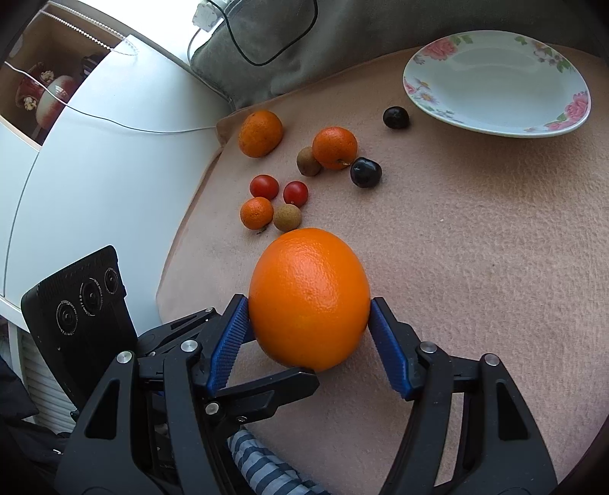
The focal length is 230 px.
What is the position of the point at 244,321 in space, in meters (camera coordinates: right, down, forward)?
(-0.029, 0.039, 0.106)

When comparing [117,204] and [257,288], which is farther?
[117,204]

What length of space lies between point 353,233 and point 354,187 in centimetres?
4.4

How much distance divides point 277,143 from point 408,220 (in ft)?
0.773

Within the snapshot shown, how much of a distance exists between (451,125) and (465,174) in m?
0.053

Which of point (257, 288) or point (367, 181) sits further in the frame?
point (367, 181)

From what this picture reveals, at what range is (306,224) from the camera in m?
0.212

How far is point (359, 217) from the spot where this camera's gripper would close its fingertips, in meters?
0.082

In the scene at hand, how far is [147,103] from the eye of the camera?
33.4 centimetres

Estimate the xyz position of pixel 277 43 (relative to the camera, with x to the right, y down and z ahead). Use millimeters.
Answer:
(-42, -288, 253)

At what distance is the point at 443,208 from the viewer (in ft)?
0.436

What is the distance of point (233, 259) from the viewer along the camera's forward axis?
0.870 ft

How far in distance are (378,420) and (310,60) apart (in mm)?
401

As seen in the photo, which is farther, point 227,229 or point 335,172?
point 227,229

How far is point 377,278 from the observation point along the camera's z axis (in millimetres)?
145

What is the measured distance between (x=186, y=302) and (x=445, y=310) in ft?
1.061

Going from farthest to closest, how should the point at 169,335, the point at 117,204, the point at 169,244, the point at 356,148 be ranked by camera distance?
the point at 169,244
the point at 117,204
the point at 356,148
the point at 169,335

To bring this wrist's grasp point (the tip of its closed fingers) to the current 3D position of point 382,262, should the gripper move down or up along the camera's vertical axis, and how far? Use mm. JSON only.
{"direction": "up", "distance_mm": 22}

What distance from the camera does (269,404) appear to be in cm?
8.1

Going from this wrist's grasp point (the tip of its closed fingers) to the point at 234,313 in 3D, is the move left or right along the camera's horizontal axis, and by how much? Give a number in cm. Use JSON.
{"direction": "left", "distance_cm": 3.3}

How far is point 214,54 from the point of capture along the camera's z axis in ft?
1.011

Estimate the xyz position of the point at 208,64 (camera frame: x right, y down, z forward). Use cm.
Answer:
(-19.2, -34.8, 33.7)

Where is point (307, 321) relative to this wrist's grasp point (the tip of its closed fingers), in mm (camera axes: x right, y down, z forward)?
(0, -4, -39)

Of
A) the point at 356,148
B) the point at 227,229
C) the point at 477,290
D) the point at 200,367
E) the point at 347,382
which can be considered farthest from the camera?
the point at 227,229

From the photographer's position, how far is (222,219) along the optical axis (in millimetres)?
328

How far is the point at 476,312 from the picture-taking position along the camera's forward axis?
0.313 feet

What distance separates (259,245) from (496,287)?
0.212 m
